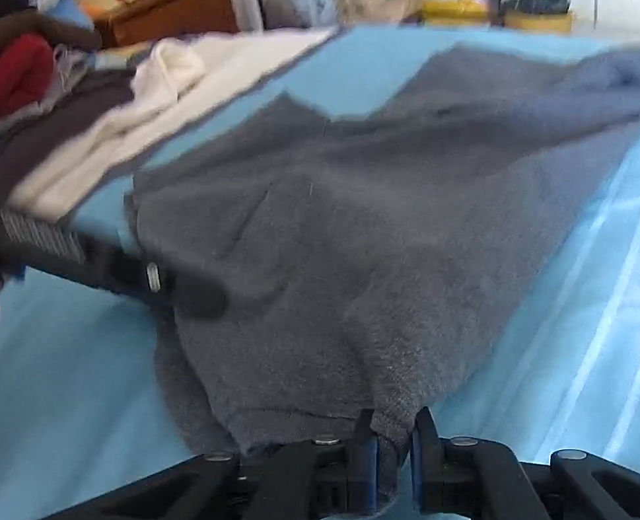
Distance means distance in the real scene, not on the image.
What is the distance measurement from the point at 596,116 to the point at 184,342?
315 mm

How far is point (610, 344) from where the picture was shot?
0.18 metres

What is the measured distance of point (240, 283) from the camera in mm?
253

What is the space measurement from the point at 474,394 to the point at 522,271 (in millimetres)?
63

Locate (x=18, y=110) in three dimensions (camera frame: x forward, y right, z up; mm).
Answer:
(439, -327, 166)

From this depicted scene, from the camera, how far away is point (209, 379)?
0.657 feet

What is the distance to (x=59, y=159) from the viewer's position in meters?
0.51

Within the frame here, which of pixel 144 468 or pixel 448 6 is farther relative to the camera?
pixel 448 6

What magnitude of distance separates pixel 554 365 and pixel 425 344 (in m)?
0.07

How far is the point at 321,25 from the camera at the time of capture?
1.66 m

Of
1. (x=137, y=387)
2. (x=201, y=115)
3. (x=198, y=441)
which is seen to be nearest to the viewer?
(x=198, y=441)

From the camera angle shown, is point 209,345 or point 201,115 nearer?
point 209,345

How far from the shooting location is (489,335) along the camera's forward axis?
7.29 inches

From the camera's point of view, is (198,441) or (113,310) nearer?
(198,441)

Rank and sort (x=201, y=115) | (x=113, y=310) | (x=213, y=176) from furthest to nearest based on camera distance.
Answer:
(x=201, y=115) > (x=213, y=176) > (x=113, y=310)

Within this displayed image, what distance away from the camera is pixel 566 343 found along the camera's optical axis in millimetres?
185

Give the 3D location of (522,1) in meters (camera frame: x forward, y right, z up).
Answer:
(1.292, 0.592, 0.830)

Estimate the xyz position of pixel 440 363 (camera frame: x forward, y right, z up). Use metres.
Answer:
(0.155, 0.039, -0.034)

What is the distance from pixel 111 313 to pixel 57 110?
32.4cm

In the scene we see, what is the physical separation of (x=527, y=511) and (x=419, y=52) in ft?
1.82

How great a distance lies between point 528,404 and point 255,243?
0.559 ft

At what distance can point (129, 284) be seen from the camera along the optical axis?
21.5 centimetres

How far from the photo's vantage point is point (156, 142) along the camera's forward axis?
1.647ft
